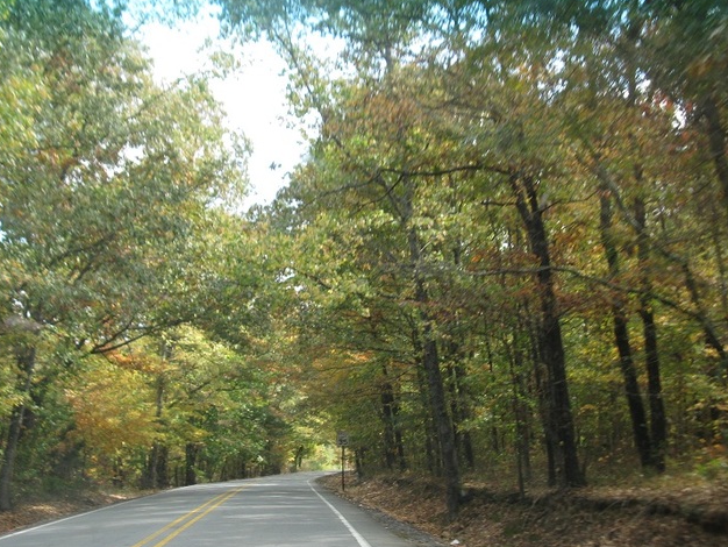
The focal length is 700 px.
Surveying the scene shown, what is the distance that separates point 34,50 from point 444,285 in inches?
365

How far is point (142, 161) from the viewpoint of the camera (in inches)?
793

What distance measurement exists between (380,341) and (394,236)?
4.53 metres

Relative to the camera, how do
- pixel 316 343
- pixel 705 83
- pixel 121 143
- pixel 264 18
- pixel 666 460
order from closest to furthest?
pixel 705 83, pixel 264 18, pixel 666 460, pixel 121 143, pixel 316 343

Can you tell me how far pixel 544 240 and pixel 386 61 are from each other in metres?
4.78

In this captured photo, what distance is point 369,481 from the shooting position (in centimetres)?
3570

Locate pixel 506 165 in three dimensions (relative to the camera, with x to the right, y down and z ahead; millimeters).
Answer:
(2345, -1770, 11785)

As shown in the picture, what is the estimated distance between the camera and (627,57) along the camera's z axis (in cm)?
764

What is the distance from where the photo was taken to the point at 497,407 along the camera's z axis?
16.5 meters

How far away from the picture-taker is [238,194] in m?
25.2

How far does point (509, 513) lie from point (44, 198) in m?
12.0

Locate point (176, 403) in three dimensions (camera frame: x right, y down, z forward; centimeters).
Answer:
(-1068, 737, 3949)

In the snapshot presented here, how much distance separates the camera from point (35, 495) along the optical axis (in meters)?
25.2

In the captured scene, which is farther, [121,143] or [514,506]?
[121,143]

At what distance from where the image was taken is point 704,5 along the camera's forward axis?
6889 mm

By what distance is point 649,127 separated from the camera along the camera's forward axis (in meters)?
8.31

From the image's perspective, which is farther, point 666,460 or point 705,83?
point 666,460

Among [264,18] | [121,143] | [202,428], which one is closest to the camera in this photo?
[264,18]

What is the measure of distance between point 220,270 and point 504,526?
1246 centimetres

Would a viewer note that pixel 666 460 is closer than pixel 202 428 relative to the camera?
Yes

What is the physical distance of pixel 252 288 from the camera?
22.8 metres

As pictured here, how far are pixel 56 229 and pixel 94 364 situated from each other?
12437 mm

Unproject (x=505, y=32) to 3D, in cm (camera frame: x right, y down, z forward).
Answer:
(163, -279, 831)
